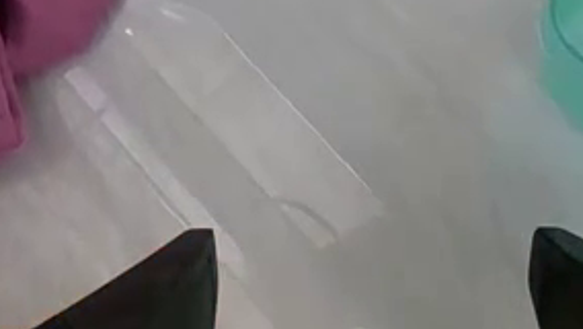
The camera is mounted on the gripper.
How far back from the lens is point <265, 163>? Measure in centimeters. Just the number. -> 26.0
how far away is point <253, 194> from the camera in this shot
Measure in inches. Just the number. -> 10.2
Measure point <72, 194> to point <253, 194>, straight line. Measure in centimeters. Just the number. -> 7.4
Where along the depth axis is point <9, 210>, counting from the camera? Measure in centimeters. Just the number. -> 27.6
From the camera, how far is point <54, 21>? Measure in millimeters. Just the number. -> 259
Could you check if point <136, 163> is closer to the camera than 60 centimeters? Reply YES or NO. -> YES.
